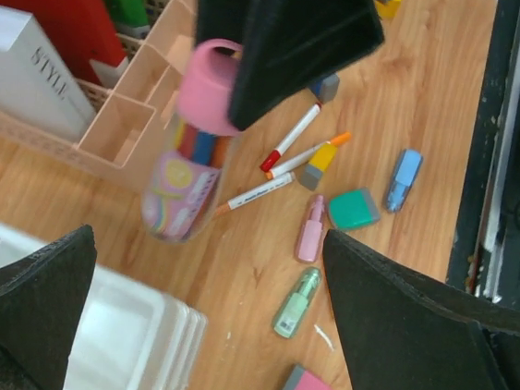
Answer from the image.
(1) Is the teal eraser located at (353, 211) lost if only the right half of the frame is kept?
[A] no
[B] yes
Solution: A
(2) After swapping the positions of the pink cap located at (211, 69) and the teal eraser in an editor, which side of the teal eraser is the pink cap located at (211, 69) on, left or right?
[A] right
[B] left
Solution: A
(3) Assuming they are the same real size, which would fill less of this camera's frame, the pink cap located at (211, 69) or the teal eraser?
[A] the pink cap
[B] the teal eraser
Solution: B
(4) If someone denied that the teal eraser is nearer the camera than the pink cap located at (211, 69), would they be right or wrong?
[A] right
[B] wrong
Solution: A
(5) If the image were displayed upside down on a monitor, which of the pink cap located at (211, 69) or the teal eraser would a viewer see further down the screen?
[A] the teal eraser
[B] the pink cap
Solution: B
